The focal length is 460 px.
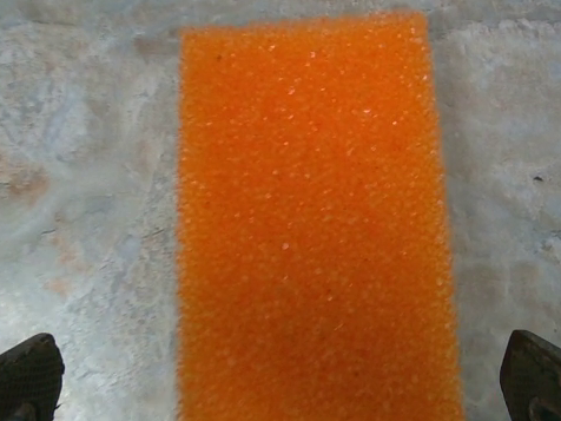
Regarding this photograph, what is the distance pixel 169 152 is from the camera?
14.2 cm

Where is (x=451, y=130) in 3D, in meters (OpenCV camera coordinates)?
(0.051, -0.024, 0.136)

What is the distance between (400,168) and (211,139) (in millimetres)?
49

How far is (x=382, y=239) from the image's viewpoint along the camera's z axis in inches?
4.46

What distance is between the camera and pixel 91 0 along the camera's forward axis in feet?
0.497

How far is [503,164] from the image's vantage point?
0.133 metres

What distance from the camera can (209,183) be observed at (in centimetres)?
12.0

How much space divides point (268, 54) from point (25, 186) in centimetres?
8.7

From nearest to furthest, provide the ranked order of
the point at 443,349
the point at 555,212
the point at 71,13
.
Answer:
the point at 443,349 < the point at 555,212 < the point at 71,13

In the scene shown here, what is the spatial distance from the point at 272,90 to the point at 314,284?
0.052 metres

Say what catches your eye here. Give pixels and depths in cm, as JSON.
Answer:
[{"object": "sponge", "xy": [315, 236], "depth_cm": 11.5}]

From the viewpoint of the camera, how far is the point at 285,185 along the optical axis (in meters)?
0.118

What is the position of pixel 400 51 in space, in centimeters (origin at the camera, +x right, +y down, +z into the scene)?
(3.1, -4.2, 12.0)

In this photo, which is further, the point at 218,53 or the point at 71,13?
the point at 71,13

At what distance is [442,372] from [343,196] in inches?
1.84

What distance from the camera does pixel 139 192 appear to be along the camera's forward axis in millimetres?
141

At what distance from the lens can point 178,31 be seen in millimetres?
147
